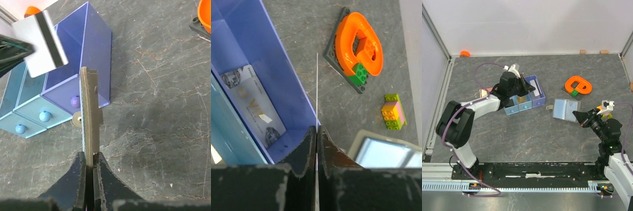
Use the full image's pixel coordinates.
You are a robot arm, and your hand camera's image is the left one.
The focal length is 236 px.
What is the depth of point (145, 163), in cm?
27.2
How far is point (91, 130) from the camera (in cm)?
11.6
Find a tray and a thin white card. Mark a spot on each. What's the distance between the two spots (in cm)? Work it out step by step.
Tray: at (94, 58), depth: about 35.2 cm
Thin white card: at (40, 44), depth: about 32.2 cm
Offset in the image plane: about 7.5 cm
Depth offset = 35.2 - 32.2 = 3.0 cm
Total distance = sqrt(offset in the image plane^2 + depth offset^2) = sqrt(7.5^2 + 3.0^2) = 8.1 cm
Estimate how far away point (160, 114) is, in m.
0.286
